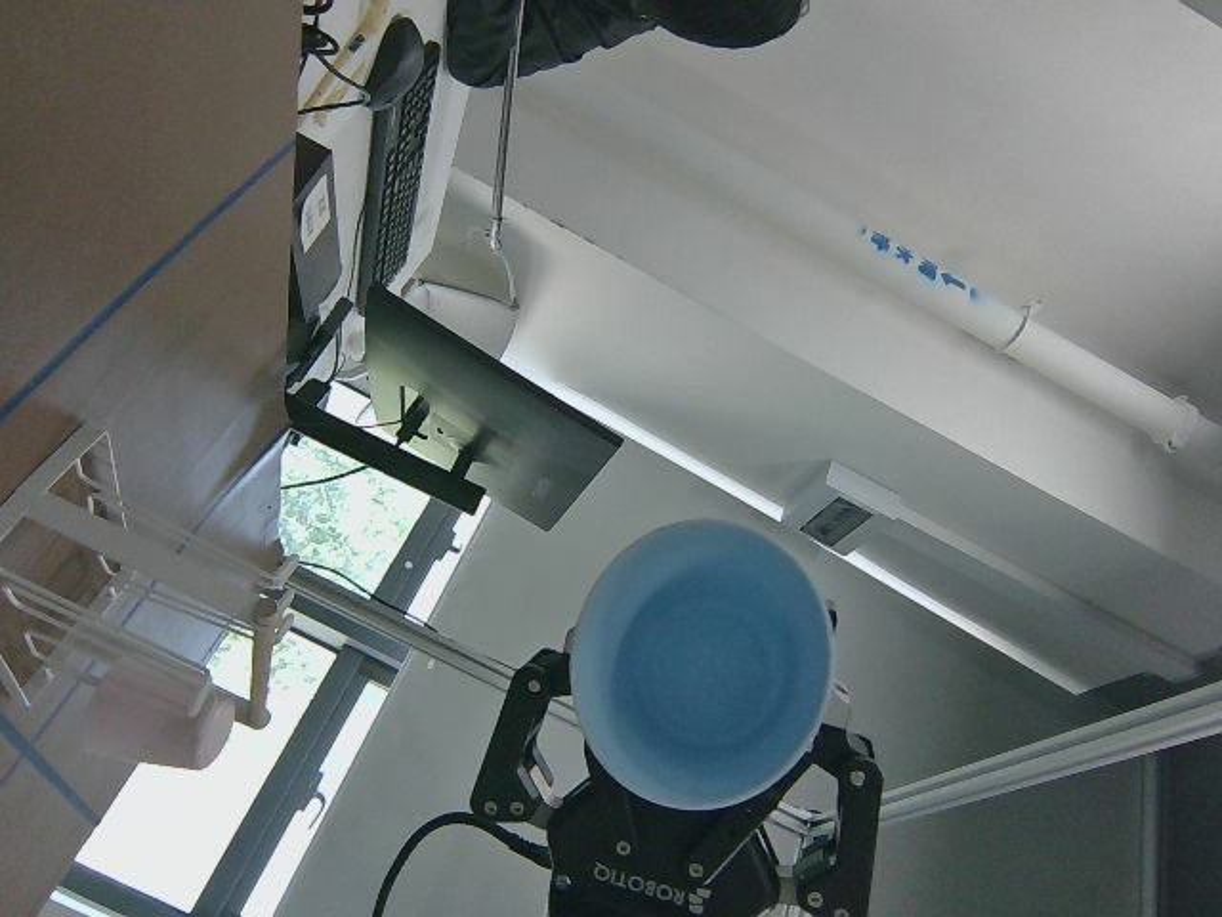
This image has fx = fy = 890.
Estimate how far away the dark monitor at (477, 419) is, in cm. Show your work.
Physical size ≈ 31.2 cm
Edges: (368, 351), (584, 486)
Size in the image = √((584 − 368)² + (486 − 351)²) = 255 px
Distance from the camera = focal length × physical size ÷ size in the image = 890 × 31.2 ÷ 255 = 108.9 cm
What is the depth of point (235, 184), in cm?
62.3
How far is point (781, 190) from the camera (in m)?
2.41
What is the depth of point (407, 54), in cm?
101.8
